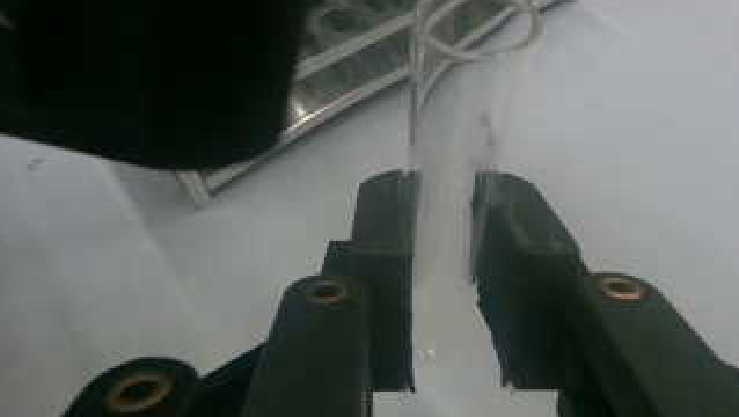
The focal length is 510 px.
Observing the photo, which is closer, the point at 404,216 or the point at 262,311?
the point at 404,216

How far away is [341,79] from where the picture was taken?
0.226 meters

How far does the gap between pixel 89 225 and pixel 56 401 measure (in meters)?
0.074

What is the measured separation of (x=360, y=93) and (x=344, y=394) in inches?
7.57

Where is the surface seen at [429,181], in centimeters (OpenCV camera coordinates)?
(1.0, -0.4, 7.9)

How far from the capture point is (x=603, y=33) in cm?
26.9

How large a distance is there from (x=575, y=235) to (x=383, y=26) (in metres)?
0.118

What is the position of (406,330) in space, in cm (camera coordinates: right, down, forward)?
(0.6, 1.9, 7.7)

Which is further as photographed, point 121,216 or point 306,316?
point 121,216

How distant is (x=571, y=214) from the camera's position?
0.197 metres

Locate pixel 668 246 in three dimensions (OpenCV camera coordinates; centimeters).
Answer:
(11.4, 1.5, 18.4)

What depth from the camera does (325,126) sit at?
0.791 ft

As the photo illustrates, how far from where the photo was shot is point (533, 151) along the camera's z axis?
0.721 ft

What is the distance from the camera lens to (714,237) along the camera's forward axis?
184 mm

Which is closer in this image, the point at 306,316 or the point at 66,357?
the point at 306,316

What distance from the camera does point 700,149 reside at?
0.212 m

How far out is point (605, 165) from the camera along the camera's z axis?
211mm

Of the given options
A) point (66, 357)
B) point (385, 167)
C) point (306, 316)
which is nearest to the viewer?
point (306, 316)

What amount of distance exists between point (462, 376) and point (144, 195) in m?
0.153

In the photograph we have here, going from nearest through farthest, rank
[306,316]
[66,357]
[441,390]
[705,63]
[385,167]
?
[306,316], [441,390], [66,357], [385,167], [705,63]

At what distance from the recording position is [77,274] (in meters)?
0.202

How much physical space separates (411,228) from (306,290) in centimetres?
2.1

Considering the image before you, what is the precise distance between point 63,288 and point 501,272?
0.181 m
